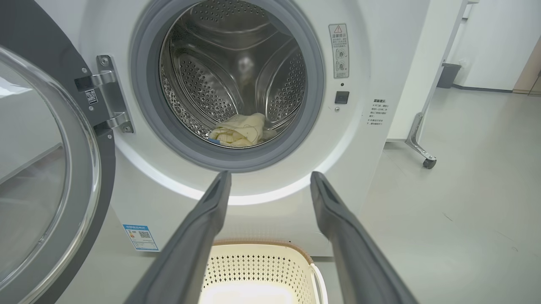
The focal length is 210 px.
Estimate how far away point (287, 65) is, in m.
0.597
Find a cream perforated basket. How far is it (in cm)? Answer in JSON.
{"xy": [262, 273], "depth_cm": 52.1}
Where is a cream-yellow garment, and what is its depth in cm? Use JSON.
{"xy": [241, 132], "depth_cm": 54.2}
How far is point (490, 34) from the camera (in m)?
2.560
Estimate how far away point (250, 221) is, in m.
0.503
